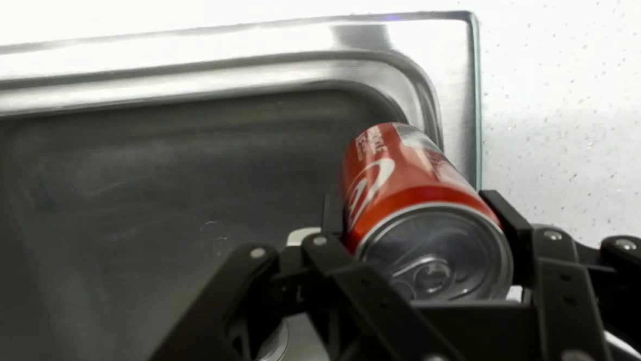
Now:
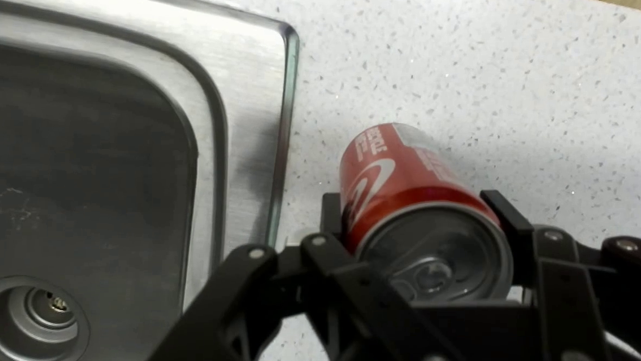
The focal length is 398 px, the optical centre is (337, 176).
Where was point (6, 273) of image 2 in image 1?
hidden
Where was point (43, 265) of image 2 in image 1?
hidden
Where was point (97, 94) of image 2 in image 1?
[267, 122]
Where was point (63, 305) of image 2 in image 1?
hidden
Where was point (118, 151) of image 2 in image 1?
[289, 166]
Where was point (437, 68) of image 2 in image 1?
[587, 13]
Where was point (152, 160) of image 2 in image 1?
[318, 166]
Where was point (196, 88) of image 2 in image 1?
[409, 82]
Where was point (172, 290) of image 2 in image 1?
hidden
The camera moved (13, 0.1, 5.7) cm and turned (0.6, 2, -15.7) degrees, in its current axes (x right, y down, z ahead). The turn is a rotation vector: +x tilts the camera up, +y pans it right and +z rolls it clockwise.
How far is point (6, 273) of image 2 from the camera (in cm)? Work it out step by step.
Match in image 1: hidden, so can't triangulate
Estimated depth ≈ 37.6 cm
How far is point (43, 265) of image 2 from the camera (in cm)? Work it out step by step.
Match in image 1: hidden, so can't triangulate
Estimated depth ≈ 37.4 cm
